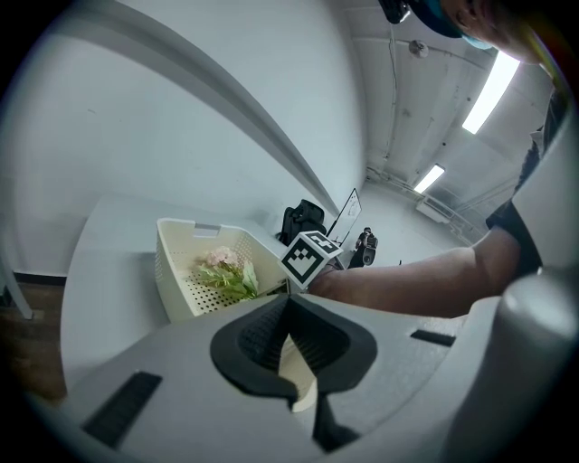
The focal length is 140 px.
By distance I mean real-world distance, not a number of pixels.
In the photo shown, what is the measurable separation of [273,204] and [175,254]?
1.279 m

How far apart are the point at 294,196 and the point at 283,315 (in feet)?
5.611

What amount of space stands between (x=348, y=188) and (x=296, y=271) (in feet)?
10.944

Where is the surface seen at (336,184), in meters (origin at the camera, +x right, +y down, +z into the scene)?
(0.823, -0.811, 2.283)

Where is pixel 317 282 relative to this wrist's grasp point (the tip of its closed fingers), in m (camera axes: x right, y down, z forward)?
(0.039, 0.032, 0.103)

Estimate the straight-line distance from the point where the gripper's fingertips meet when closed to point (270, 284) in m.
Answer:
0.269

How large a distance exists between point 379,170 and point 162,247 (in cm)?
456.5

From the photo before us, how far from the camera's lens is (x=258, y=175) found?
1126 mm

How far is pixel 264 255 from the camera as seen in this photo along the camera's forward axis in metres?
0.372

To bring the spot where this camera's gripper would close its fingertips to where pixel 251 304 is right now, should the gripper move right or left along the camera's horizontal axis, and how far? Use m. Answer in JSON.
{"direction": "left", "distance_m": 0.036}

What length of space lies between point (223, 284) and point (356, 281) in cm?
31.0

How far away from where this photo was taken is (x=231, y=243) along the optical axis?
0.394m

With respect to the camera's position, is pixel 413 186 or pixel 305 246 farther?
pixel 413 186

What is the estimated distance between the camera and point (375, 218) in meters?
3.939

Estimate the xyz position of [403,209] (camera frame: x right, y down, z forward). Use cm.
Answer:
(362.2, -68.2, 360.7)

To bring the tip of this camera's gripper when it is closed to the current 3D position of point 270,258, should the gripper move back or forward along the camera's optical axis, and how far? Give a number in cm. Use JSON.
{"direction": "forward", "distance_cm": 25.3}

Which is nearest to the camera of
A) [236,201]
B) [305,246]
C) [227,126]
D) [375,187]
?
[305,246]

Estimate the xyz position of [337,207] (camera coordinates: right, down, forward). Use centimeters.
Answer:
(110.5, -53.0, 300.2)

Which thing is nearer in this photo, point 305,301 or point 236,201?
point 305,301

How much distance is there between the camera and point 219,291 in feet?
1.021

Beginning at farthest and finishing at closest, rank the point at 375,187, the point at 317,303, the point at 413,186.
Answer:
the point at 375,187, the point at 413,186, the point at 317,303

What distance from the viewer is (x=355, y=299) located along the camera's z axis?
178 mm

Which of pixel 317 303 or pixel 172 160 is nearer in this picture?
pixel 317 303

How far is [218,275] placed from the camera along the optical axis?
32.0 cm

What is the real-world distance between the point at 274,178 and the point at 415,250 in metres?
4.654

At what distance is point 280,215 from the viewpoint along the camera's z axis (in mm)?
1713

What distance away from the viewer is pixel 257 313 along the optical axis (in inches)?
3.05
